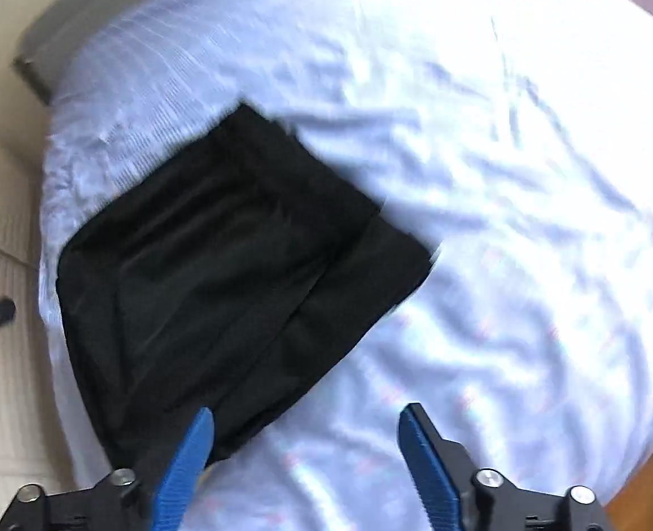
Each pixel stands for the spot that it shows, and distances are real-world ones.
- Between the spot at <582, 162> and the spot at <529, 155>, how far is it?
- Looks like 0.074 metres.
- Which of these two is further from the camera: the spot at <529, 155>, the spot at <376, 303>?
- The spot at <529, 155> is deeper.
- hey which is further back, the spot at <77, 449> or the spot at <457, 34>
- The more distant is the spot at <457, 34>.
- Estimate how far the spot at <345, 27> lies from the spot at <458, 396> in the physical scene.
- That's roughly 0.621 metres.
